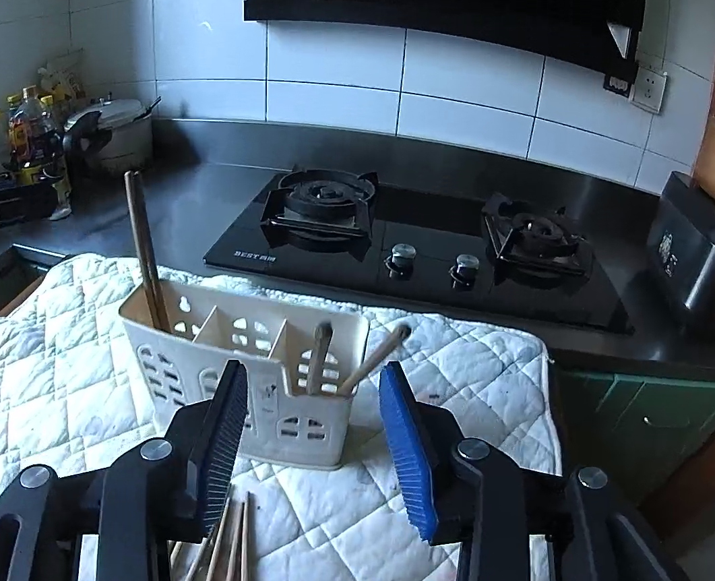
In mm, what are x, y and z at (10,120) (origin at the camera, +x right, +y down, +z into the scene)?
(-830, -407, 678)

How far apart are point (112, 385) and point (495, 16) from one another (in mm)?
923

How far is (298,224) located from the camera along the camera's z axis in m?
0.74

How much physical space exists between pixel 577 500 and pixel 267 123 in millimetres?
1016

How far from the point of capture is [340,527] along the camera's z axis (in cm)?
31.0

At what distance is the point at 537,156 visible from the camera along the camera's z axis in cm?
90.8

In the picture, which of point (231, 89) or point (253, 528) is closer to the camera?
point (253, 528)

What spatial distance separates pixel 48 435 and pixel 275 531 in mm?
251

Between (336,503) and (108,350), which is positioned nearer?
(336,503)

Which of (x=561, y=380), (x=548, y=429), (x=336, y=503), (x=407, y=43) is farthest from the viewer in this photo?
(x=407, y=43)

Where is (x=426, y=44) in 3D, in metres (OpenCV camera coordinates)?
(0.170, -0.542, 0.803)

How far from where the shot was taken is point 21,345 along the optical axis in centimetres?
39.7

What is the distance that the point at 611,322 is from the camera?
2.009 ft

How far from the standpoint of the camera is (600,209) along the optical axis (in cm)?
92.1

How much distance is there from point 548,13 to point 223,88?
0.80m

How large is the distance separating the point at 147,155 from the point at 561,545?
1102 mm

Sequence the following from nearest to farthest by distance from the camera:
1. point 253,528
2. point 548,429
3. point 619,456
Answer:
point 253,528 < point 548,429 < point 619,456

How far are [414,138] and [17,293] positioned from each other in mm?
965

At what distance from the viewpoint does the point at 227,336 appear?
0.35 metres

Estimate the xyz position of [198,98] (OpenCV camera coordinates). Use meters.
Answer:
(-0.406, -0.503, 0.942)

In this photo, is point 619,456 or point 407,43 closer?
point 619,456

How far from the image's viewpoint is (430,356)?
1.603ft

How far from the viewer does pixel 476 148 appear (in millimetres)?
923
